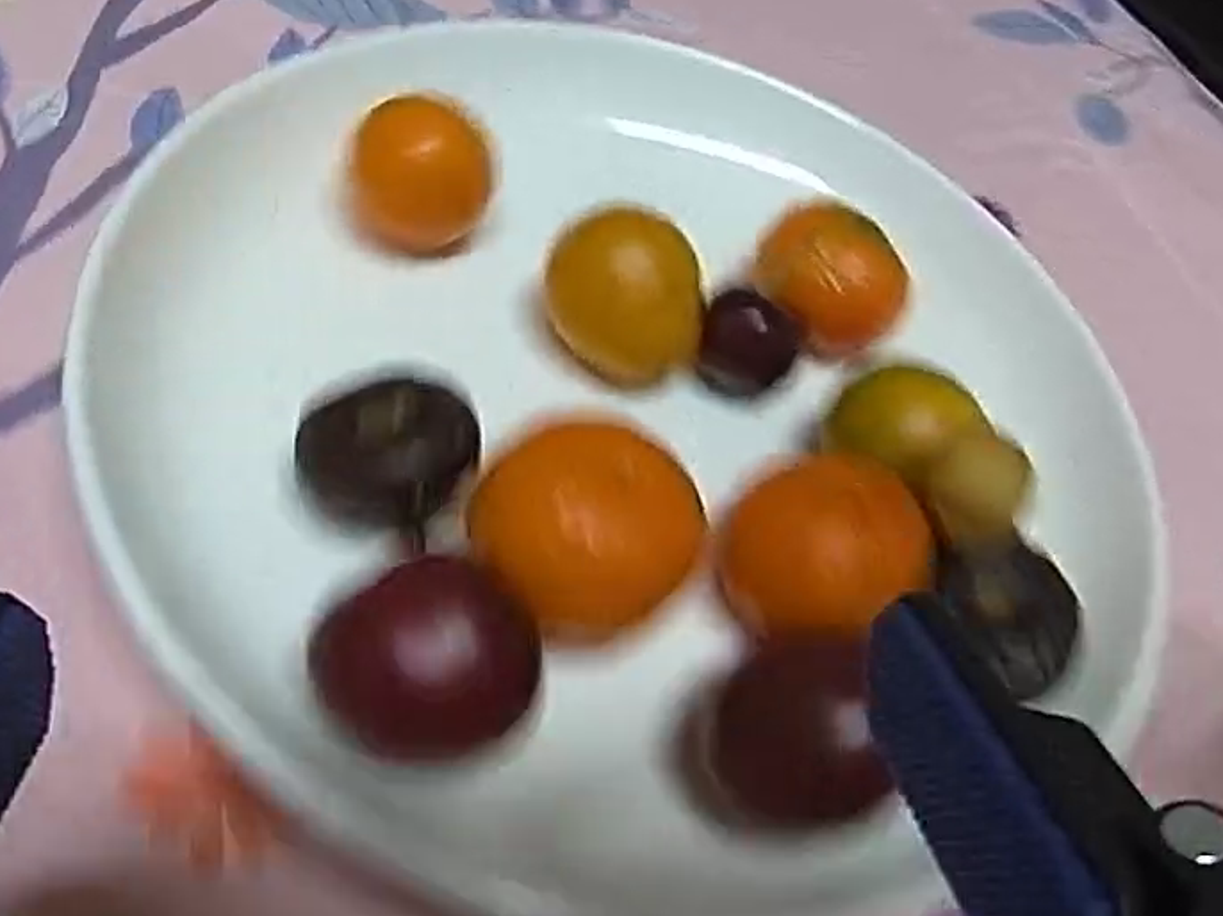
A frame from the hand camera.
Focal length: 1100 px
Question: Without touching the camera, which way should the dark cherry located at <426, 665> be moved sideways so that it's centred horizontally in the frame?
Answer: right

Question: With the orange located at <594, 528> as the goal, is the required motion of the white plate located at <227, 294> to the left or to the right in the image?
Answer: right

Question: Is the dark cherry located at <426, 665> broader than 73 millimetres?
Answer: no

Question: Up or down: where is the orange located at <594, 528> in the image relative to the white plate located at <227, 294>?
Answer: down

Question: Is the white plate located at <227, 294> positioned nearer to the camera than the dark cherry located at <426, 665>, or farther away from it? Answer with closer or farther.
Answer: farther

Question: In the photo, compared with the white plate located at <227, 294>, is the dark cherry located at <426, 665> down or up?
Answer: down

